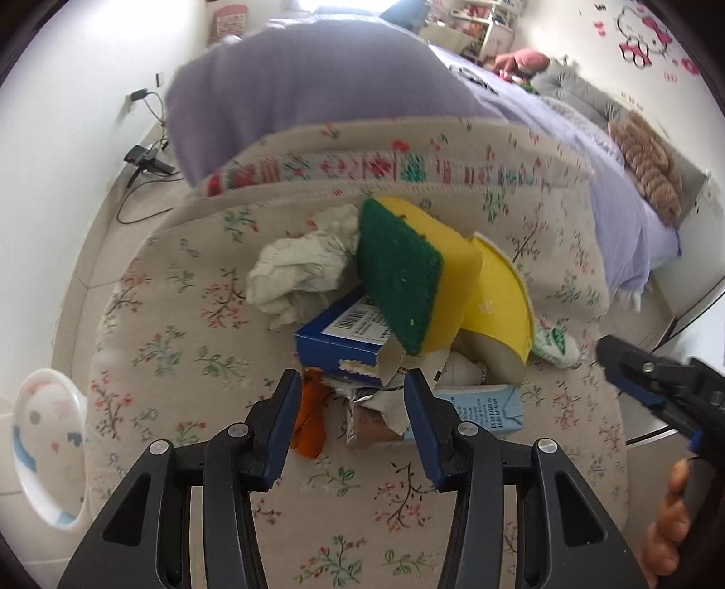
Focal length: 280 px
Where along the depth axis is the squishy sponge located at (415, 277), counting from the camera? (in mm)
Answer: 119
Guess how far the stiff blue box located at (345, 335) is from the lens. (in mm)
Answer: 151
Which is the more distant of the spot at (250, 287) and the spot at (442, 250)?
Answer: spot at (250, 287)
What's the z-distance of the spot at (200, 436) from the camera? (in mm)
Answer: 165
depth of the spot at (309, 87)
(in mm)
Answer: 145
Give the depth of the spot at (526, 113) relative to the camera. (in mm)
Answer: 291
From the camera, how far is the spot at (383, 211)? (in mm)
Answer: 144
